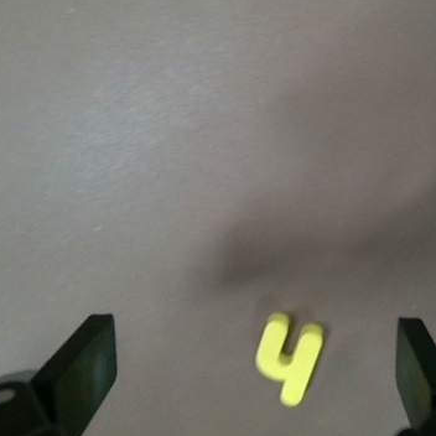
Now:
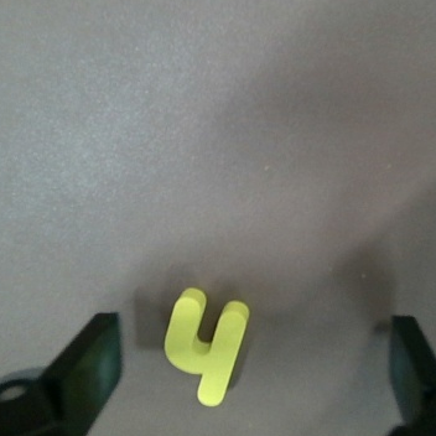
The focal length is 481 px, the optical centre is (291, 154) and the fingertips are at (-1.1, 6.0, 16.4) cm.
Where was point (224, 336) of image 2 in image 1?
[304, 351]
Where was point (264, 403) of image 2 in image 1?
[333, 404]
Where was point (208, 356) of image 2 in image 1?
[290, 366]
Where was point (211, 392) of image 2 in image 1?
[291, 395]
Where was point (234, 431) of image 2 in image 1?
[310, 427]
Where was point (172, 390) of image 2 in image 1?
[259, 394]
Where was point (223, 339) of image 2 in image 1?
[303, 353]
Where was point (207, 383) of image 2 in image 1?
[288, 388]
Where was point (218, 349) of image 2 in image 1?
[299, 361]
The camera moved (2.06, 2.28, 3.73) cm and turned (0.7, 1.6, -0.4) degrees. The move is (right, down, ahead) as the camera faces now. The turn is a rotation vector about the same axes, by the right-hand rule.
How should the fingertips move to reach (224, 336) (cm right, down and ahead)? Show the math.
Same point in image 1: (304, 351)
Lens distortion: small
Without the rotation = (304, 351) rotated by (-0.7, -1.6, 0.4) degrees = (289, 358)
Shift in x = 289 - 224 = 65 px
Pixels from centre = 289 - 291 = -2 px
Depth = (focal length * move right - pixels from centre * move ahead) / shift = (481 * 2.06 - (-2) * 3.73) / 65 = (990.86 - (-7.46)) / 65 = 998.32 / 65 = 15.4 cm
Right of the camera = (x - centre x) * depth / focal length = (224 - 291) * 15.4 / 481 = -2.1 cm
Down from the camera = (y - centre y) * depth / focal length = (336 - 154) * 15.4 / 481 = 5.8 cm
From the fingertips = (right, down, depth) - fingertips = (-2.1, 5.8, 15.4) - (-1.1, 6.0, 16.4) = (-1.0, -0.2, -1.0) cm
Between the fingers? yes
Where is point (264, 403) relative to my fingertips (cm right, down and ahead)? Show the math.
Same point in image 1: (333, 404)
Lens distortion: small
Without the rotation = (333, 404) rotated by (-0.7, -1.6, 0.4) degrees = (318, 411)
Shift in x = 318 - 264 = 54 px
Pixels from centre = 318 - 291 = 27 px
Depth = (focal length * move right - pixels from centre * move ahead) / shift = (481 * 2.06 - 27 * 3.73) / 54 = (990.86 - 100.71) / 54 = 890.15 / 54 = 16.5 cm
Right of the camera = (x - centre x) * depth / focal length = (264 - 291) * 16.5 / 481 = -0.9 cm
Down from the camera = (y - centre y) * depth / focal length = (403 - 154) * 16.5 / 481 = 8.5 cm
From the fingertips = (right, down, depth) - fingertips = (-0.9, 8.5, 16.5) - (-1.1, 6.0, 16.4) = (0.2, 2.5, 0.1) cm
Between the fingers? no
